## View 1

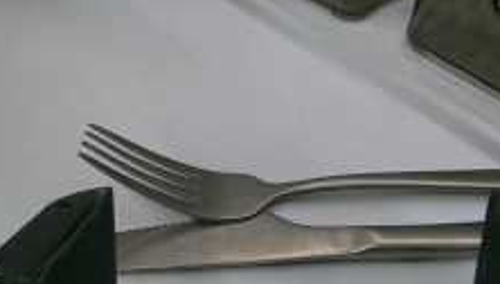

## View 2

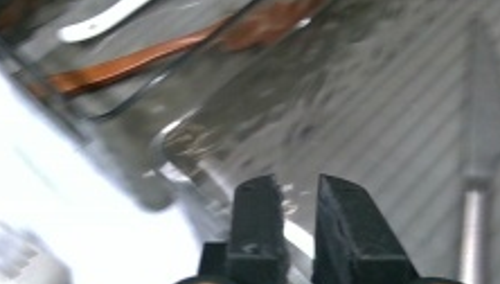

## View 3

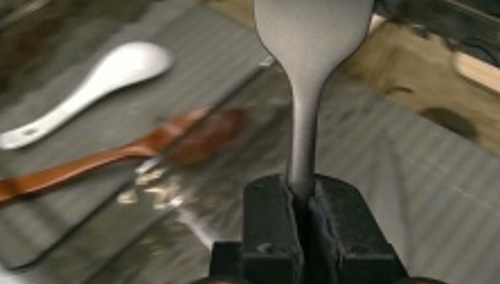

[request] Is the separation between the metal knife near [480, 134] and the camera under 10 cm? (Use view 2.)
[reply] Nope
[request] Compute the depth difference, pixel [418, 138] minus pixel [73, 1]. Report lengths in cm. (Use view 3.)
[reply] -5.5 cm
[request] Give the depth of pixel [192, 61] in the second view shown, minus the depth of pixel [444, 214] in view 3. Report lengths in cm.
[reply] -8.2 cm
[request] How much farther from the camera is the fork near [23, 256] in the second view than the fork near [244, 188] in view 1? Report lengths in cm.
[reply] 6.8 cm
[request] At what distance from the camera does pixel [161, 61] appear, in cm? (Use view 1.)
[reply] 22.3 cm
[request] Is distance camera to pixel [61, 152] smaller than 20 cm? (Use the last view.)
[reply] Nope
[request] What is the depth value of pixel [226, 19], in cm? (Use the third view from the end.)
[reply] 24.7 cm
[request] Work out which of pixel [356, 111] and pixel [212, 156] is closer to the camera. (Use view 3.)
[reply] Pixel [212, 156]
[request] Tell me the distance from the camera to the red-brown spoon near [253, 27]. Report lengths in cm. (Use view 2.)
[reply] 21.7 cm
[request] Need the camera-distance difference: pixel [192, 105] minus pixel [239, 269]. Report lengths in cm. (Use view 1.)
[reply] 5.3 cm
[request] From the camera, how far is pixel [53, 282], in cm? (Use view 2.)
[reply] 22.8 cm
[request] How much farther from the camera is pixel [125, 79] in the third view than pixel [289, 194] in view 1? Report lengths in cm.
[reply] 18.5 cm
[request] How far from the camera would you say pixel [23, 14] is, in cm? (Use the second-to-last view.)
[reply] 33.6 cm
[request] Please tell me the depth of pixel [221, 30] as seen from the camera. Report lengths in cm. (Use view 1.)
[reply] 24.0 cm
